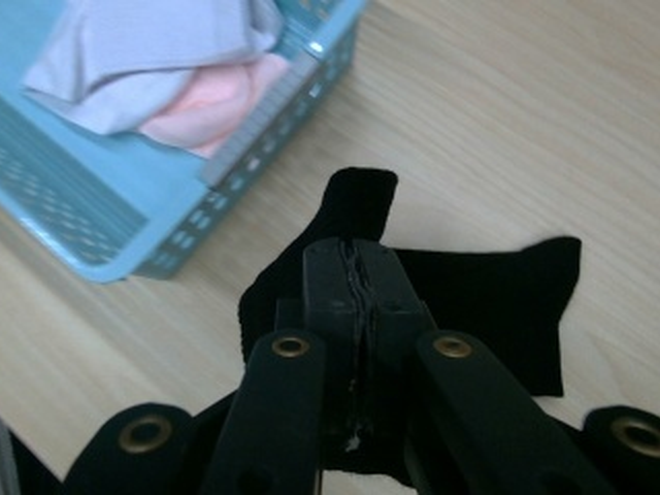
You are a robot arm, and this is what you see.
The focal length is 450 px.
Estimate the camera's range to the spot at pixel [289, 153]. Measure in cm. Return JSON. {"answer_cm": 28.8}
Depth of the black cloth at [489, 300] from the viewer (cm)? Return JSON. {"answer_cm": 26.9}
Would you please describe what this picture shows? A black gripper is positioned over black fabric that looks like socks on a light wood-grain surface, with a blue plastic basket holding folded pale blue and pink cloth nearby.
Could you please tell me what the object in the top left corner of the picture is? It is a light blue plastic basket with holes in its sides.
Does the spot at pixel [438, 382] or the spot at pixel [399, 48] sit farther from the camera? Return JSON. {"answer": "spot at pixel [399, 48]"}
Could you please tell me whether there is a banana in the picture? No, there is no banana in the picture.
